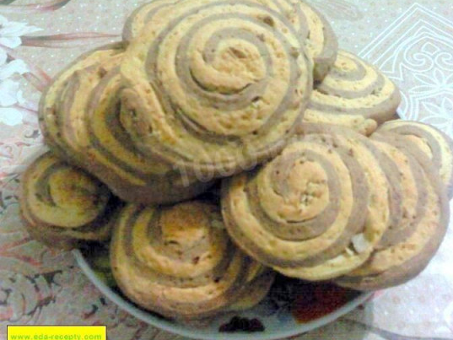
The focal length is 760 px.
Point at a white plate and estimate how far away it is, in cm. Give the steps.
Pixel: (266, 315)
Edges: (86, 275), (364, 300)
Size in the image = √((364 - 86)² + (300 - 275)²) = 279 px
True size ≈ 15.0 cm
Depth = focal length × true size / size in the image = 760 × 15.0 / 279 = 40.9 cm
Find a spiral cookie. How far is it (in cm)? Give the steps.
Pixel: (214, 86)
Edges: (121, 118), (304, 54)
Size in the image = √((304 - 121)² + (118 - 54)²) = 194 px
True size ≈ 9.6 cm
Depth = focal length × true size / size in the image = 760 × 9.6 / 194 = 37.6 cm
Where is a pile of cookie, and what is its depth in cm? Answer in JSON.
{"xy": [236, 157], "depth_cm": 37.4}
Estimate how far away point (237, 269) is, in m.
0.397
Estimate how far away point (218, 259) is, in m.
0.396
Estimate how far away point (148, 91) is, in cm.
37.1
